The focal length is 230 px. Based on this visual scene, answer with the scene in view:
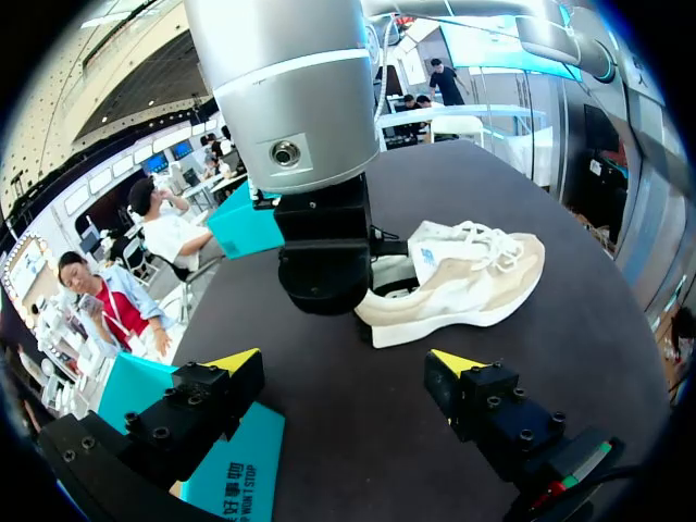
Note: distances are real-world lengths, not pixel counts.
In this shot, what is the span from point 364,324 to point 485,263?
19.3 cm

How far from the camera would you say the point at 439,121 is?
141.8 cm

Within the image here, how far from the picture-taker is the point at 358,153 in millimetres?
116

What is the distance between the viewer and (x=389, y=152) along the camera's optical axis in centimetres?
94.8

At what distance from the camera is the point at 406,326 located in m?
0.27

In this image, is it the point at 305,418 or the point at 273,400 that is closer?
the point at 305,418

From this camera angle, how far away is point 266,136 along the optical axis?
9.5 centimetres

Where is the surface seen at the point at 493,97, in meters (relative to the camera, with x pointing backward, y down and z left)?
(-2.793, -3.226, -2.814)

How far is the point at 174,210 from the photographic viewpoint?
1.32m

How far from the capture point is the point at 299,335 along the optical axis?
0.36 metres

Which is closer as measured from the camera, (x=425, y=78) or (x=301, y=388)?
(x=301, y=388)

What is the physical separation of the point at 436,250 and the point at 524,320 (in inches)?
7.09

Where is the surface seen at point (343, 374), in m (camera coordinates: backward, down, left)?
(-0.286, 0.146, 0.003)

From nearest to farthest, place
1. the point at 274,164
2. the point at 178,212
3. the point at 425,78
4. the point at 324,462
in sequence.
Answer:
1. the point at 274,164
2. the point at 324,462
3. the point at 178,212
4. the point at 425,78

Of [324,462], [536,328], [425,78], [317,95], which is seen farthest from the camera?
[425,78]

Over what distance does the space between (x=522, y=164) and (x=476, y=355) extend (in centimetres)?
216.1

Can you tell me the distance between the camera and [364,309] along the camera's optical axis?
10.39 inches

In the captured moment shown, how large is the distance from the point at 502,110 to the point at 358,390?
254.7 centimetres

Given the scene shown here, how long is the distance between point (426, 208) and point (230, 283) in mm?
526

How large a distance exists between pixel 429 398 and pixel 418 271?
153 mm

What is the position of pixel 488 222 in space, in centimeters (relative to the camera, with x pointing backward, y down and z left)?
(-41.8, -9.4, -30.6)

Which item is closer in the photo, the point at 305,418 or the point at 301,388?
the point at 305,418

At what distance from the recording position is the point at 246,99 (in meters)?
0.08
